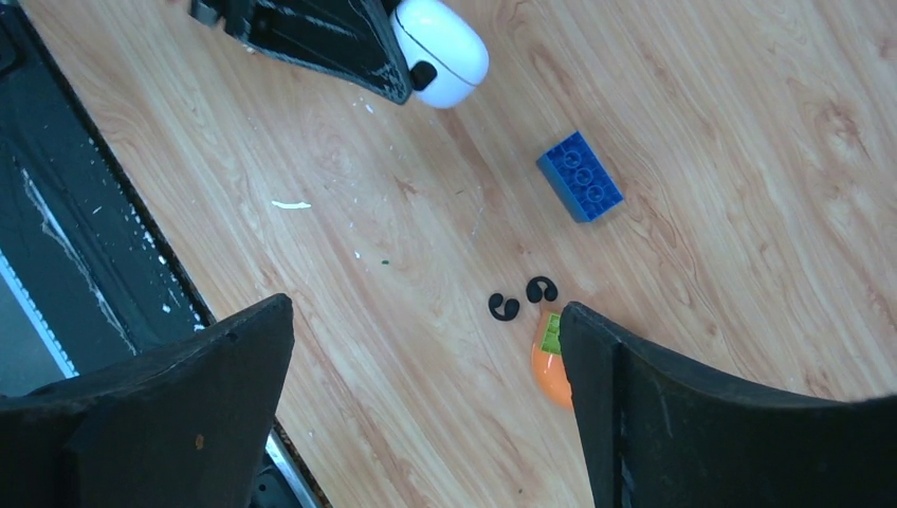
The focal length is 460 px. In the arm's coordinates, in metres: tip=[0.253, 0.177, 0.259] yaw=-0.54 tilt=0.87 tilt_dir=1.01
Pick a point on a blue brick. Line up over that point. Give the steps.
Blue brick: pixel (584, 185)
Spot straight below the gripper: (432, 270)
Gap right in the picture ~ 0.117 m
Gap up in the picture ~ 0.067 m
Picture right, in the arm's axes = (cos(yaw), sin(yaw)) = (cos(-0.54), sin(-0.54)) = (0.858, -0.514)
Picture up, in the arm's axes = (-sin(yaw), cos(yaw)) = (0.514, 0.858)
Move = gap right * picture right + gap up * picture up = 0.117 * (0.858, -0.514) + 0.067 * (0.514, 0.858) = (0.135, -0.003) m
Goal = tip + move = (0.253, 0.177) + (0.135, -0.003) = (0.388, 0.174) m
Length of the move = sqrt(0.135**2 + (-0.003)**2) = 0.135 m
Lined up before moving (within 0.02 m)? 0.135 >= 0.02, so no
